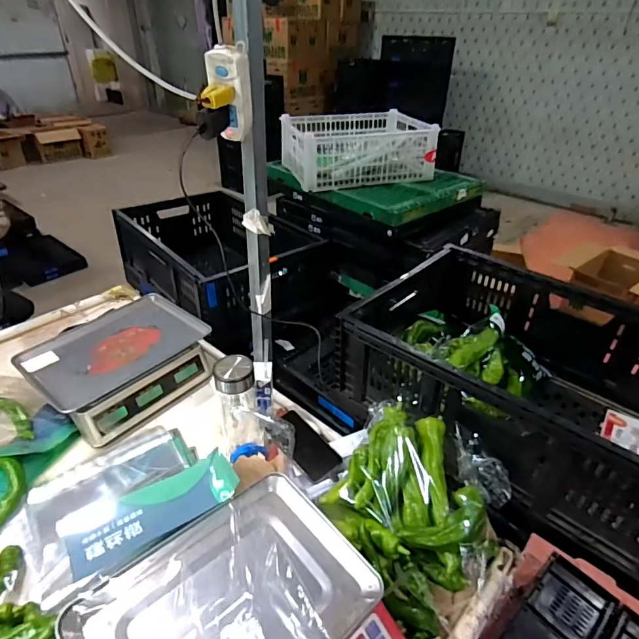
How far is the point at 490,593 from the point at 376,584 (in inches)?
7.67

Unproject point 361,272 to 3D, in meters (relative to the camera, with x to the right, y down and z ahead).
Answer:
(0.119, -0.134, 1.256)

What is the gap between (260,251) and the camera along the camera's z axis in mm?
818

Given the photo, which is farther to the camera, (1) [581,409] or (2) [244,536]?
(1) [581,409]

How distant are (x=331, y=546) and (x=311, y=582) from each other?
50 mm

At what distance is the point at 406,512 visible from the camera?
2.093ft

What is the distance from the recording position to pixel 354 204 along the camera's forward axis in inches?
45.93

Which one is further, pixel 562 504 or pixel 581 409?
pixel 581 409

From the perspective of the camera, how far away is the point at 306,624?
20.81 inches

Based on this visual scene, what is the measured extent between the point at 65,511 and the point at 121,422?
0.564ft

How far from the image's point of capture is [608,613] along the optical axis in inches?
47.33

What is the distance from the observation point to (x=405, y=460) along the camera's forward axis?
0.644 meters

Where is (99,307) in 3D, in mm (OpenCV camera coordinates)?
(-613, -34, 1223)

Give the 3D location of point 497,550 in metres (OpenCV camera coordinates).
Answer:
(0.274, 0.355, 0.674)

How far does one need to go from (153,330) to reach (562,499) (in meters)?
0.821

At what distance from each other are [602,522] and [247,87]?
2.566 feet

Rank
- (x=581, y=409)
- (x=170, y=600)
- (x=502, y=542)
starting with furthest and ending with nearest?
(x=581, y=409) > (x=502, y=542) > (x=170, y=600)

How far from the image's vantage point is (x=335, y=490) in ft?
2.184

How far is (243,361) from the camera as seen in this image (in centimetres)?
74.2

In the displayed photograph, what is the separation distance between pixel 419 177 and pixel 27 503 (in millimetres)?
1204

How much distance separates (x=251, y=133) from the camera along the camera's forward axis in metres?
0.702

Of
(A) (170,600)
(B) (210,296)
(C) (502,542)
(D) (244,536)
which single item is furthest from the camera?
(B) (210,296)

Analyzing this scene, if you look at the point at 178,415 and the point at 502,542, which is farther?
the point at 178,415
